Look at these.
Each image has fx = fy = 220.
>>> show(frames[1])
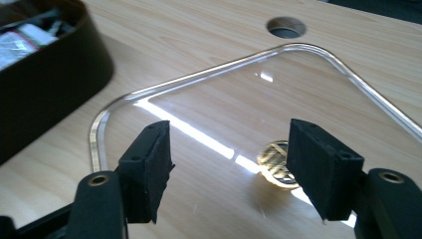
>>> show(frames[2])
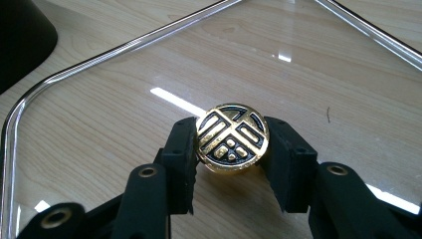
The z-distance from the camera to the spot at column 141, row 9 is 20.6 cm.
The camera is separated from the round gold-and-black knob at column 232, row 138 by 9.1 cm.
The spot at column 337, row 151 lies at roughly 11.3 cm from the camera.
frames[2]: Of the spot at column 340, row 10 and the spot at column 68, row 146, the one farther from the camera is the spot at column 340, row 10.
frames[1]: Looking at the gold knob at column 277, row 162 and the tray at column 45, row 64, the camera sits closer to the gold knob.
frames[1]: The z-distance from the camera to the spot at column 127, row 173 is 6.1 cm.
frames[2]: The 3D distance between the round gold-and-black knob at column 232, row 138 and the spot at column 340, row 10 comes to 15.0 cm.
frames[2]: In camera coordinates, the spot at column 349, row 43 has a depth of 14.9 cm.
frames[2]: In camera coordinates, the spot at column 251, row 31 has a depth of 16.8 cm.
